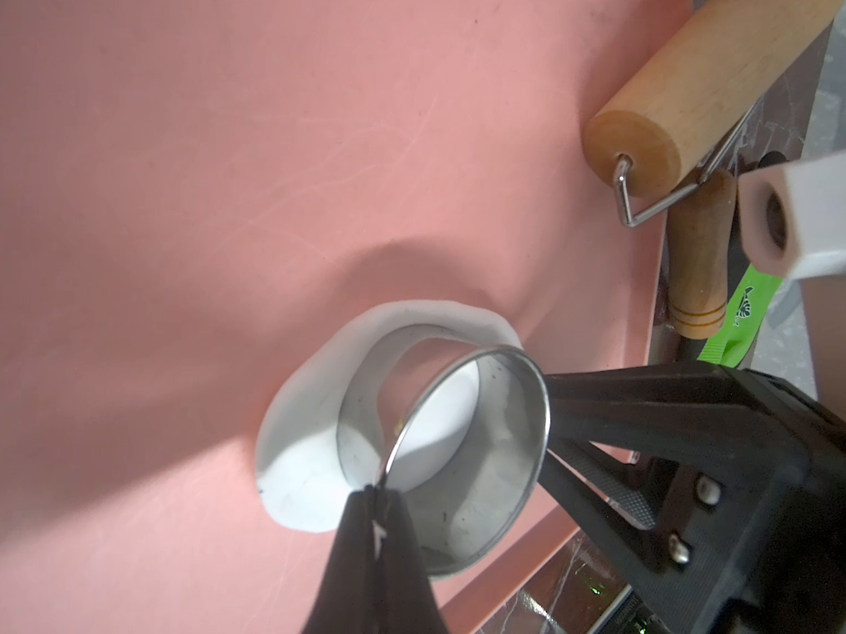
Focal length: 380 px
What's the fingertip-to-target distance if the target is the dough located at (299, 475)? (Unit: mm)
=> 31 millimeters
